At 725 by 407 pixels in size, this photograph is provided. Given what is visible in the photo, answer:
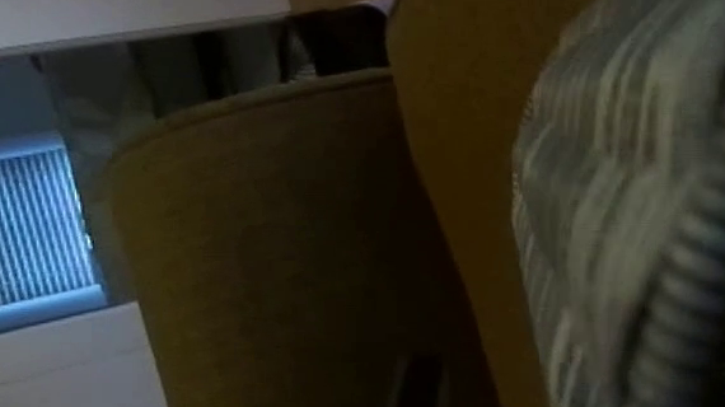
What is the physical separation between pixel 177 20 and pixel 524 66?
2.52 meters

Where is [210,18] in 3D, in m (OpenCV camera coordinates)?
(-0.456, -0.566, 3.072)

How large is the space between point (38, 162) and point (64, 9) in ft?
1.47

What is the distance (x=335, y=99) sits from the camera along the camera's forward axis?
0.91 metres

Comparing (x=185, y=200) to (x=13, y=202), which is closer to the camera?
(x=185, y=200)

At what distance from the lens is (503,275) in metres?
0.78

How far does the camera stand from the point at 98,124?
2995mm

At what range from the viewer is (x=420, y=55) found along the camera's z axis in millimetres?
819

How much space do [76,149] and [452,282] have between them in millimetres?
2278

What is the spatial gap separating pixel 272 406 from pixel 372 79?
0.33 metres

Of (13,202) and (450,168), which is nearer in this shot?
(450,168)

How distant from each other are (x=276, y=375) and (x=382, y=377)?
99mm

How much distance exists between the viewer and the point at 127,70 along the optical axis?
3030mm

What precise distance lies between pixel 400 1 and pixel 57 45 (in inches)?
90.51

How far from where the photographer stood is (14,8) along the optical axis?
2901mm

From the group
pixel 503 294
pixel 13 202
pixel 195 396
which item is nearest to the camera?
pixel 503 294

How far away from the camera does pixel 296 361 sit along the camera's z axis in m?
0.89

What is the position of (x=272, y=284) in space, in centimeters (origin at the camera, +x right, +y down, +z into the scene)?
(-8.2, 7.7, 89.0)

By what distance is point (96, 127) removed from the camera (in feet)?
9.81

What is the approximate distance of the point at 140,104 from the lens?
3030mm

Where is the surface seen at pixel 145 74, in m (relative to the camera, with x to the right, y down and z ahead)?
(-0.657, -0.392, 3.092)

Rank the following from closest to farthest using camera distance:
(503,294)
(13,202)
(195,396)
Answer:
(503,294) → (195,396) → (13,202)
